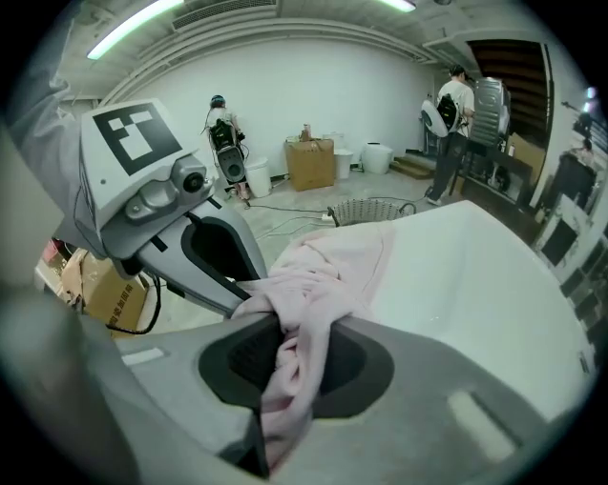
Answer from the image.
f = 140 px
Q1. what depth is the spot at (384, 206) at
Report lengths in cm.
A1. Depth: 71.7 cm.

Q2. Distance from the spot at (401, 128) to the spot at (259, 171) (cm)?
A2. Roughly 312.8 cm.

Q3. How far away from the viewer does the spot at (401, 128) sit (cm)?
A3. About 225.1 cm from the camera.

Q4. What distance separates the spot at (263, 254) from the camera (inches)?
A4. Maybe 44.0 in.

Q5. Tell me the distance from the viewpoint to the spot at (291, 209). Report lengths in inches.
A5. 64.1 in from the camera.

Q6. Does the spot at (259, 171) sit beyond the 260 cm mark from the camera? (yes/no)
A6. No

